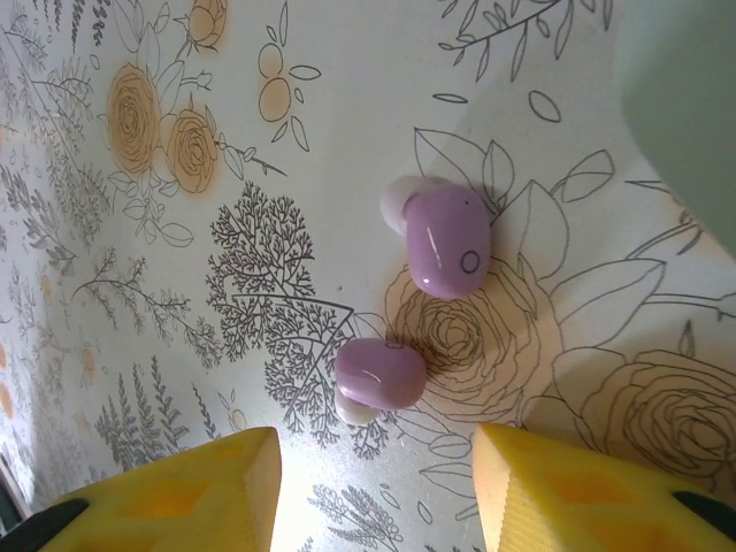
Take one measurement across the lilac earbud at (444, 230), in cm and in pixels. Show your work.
True span ≈ 1.6 cm
Endpoints: (407, 248), (486, 211)
Span in the image = √((486 - 407)² + (248 - 211)²) = 87 px
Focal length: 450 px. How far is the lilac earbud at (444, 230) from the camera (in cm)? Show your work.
Depth = focal length × true span / span in the image = 450 × 1.6 / 87 = 8.3 cm
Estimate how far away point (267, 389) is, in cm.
13.9
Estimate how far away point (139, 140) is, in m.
0.166
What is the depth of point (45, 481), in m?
0.308
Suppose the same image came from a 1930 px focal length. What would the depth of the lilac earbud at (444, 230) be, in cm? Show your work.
Depth = focal length × true span / span in the image = 1930 × 1.6 / 87 = 35.5 cm
